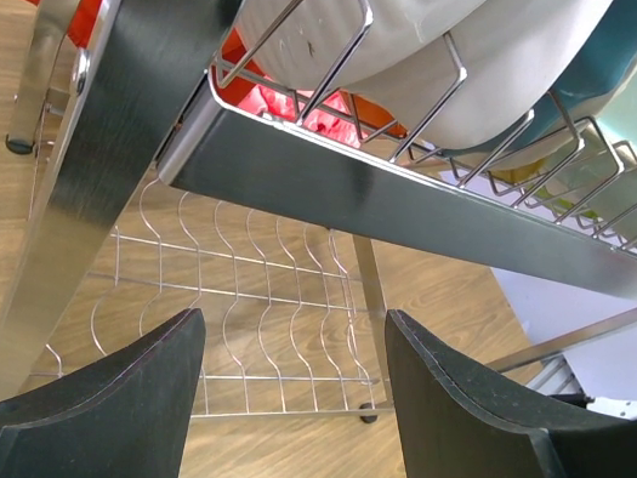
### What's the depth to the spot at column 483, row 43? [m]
I'd say 0.119 meters.

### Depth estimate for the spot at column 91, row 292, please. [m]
Maybe 0.427 meters.

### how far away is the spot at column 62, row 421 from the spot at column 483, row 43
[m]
Straight line: 0.120 meters.

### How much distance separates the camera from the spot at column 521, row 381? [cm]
Depth: 77.9 centimeters.

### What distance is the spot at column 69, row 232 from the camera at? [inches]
Its depth is about 5.2 inches.

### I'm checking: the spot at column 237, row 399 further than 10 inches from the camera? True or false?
True

